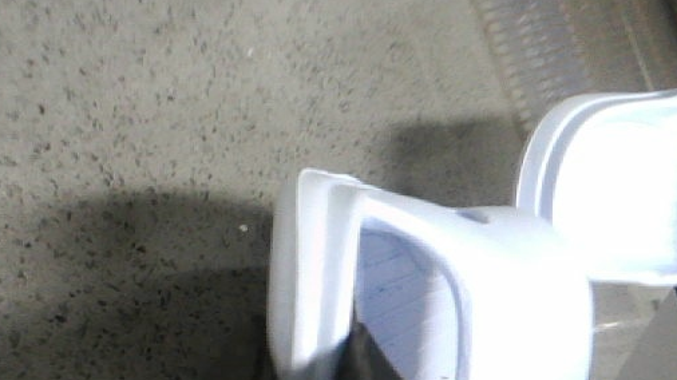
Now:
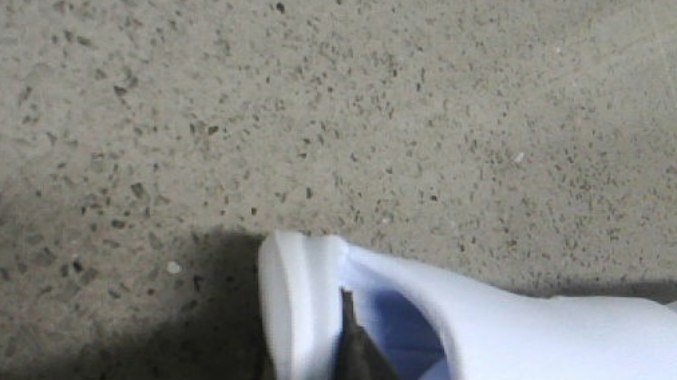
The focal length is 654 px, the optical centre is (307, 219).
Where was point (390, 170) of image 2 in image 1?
[122, 79]
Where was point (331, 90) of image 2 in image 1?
[48, 11]
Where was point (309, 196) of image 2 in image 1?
[43, 112]
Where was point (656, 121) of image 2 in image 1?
[377, 3]
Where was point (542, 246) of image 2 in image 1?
[280, 127]
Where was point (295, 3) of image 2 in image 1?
out of view
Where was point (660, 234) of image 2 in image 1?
[387, 102]
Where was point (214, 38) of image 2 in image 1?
out of view
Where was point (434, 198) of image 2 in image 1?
[170, 99]
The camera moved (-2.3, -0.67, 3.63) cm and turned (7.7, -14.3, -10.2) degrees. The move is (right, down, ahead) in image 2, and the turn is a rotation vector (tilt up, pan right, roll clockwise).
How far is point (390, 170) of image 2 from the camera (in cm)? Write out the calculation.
In image 1: (122, 79)
Lens distortion: small
Without the rotation = (122, 79) rotated by (-7.7, 14.3, 10.2) degrees = (310, 157)
Disparity in x = 310 - 390 = -80 px
Pixels from centre = 310 - 307 = 3 px
Depth = (focal length * move right - pixels from centre * move ahead) / disparity = (654 * (-2.3) - 3 * 3.63) / (-80) = (-1504.2 - 10.89) / (-80) = -1515.09 / (-80) = 18.9 cm
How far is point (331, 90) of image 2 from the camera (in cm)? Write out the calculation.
In image 1: (48, 11)
Lens distortion: small
Without the rotation = (48, 11) rotated by (-7.7, 14.3, 10.2) degrees = (257, 88)
Disparity in x = 257 - 331 = -74 px
Pixels from centre = 257 - 307 = -50 px
Depth = (focal length * move right - pixels from centre * move ahead) / disparity = (654 * (-2.3) - (-50) * 3.63) / (-74) = (-1504.2 - (-181.5)) / (-74) = -1322.7 / (-74) = 17.9 cm
